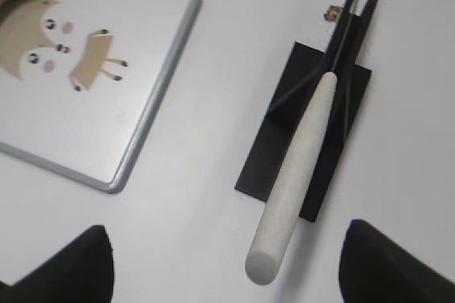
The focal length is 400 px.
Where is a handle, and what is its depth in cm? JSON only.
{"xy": [284, 203], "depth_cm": 21.6}
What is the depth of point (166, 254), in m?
0.358
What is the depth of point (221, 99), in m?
0.381
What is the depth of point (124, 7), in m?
0.392
